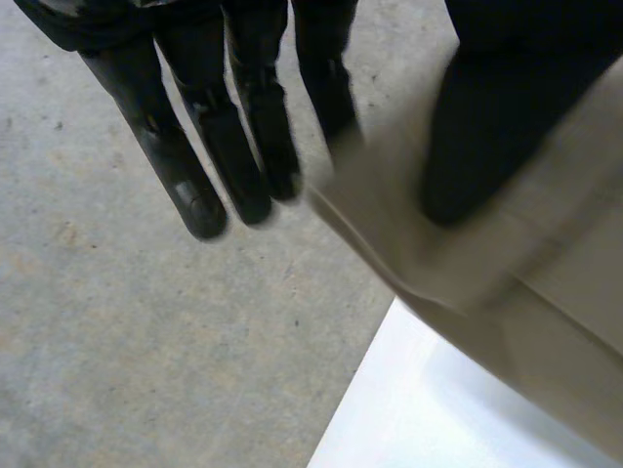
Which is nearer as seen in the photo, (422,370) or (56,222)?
(422,370)

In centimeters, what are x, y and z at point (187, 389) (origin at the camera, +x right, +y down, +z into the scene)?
(-15.7, 19.7, 48.2)

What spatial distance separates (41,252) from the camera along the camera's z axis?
1.557ft

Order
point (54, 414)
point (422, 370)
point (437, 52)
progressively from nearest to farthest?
point (422, 370)
point (54, 414)
point (437, 52)

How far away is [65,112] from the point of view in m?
0.487

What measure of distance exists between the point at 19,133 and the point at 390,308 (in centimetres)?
52.5

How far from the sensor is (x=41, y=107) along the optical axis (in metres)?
0.485

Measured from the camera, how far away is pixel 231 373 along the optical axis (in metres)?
0.489

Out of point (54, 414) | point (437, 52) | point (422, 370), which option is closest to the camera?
point (422, 370)

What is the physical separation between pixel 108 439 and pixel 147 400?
0.066m

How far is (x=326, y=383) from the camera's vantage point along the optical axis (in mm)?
500

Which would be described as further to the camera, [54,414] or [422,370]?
[54,414]

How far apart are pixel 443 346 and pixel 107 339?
1.311ft

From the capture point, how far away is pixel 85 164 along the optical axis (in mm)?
486

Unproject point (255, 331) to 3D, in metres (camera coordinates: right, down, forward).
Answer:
(-0.073, 0.126, 0.495)

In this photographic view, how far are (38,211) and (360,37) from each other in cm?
48.1

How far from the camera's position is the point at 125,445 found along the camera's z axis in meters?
0.471

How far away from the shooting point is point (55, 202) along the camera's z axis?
1.573 feet

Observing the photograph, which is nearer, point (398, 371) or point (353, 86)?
point (398, 371)

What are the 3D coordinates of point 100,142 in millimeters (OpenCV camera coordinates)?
(-271, -118, 489)

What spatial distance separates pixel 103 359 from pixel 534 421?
47.2cm

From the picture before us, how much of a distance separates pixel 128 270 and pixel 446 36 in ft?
1.767

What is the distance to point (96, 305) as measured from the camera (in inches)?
18.79
